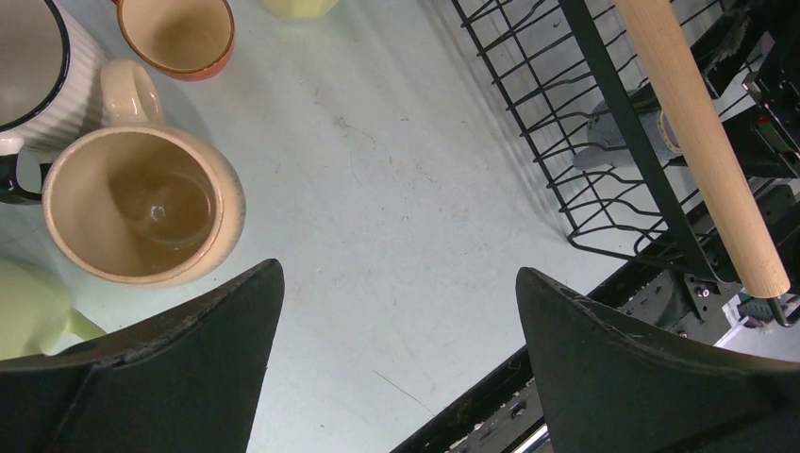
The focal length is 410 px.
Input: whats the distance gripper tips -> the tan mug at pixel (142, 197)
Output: 23.3 cm
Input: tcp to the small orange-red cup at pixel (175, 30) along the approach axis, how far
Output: 21.0 cm
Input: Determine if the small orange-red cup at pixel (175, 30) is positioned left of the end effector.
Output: yes
